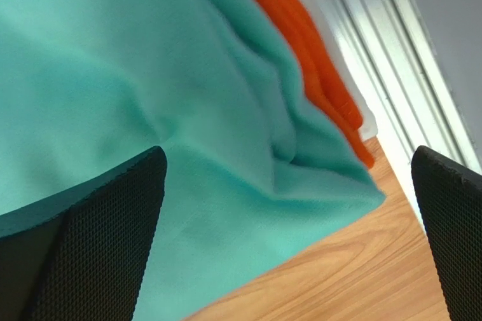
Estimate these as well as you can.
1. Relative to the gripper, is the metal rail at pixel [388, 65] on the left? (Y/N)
N
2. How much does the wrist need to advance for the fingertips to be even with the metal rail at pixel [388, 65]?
Something like 8.5 cm.
